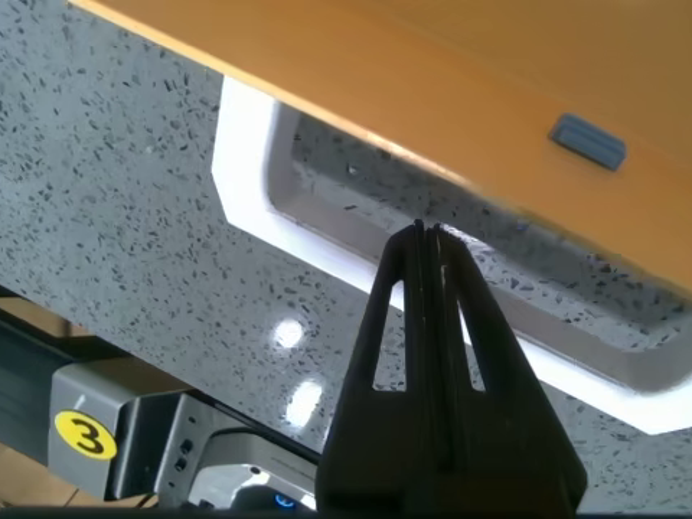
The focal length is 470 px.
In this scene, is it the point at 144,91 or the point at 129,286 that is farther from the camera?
the point at 129,286

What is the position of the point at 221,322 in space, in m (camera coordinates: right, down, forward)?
(-0.055, 0.028, 0.214)

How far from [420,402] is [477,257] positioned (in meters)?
0.089

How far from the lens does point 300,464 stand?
0.333 meters

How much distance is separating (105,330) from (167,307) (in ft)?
0.168

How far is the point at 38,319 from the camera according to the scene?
0.341 metres

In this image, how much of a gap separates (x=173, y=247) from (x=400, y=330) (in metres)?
0.098

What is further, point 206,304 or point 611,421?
point 206,304

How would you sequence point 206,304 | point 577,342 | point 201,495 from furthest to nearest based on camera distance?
1. point 201,495
2. point 206,304
3. point 577,342

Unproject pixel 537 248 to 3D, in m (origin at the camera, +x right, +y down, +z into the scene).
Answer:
(0.060, -0.003, 0.143)

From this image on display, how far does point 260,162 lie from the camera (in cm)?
12.2

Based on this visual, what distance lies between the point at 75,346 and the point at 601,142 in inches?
14.11

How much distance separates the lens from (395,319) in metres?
0.178

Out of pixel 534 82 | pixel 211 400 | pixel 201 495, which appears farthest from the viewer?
pixel 201 495

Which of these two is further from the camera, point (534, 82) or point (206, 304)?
point (206, 304)

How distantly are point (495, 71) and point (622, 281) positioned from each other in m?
0.077

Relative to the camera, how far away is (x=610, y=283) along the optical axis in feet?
0.460

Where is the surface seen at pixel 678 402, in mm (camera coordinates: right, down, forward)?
(92, 40, 120)

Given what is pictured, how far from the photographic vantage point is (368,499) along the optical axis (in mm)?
61

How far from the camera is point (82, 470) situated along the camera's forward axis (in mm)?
382

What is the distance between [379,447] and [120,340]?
0.717 ft

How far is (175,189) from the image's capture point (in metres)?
0.181

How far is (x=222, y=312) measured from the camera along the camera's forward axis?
0.210 m
